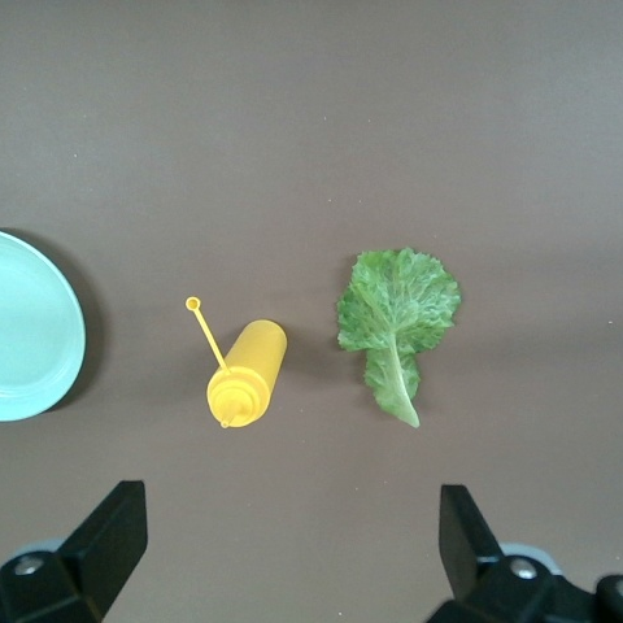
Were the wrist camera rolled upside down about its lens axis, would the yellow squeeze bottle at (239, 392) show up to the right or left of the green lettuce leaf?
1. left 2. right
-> 2.
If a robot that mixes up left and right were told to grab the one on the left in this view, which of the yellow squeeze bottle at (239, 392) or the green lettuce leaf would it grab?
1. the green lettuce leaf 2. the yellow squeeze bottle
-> 1.
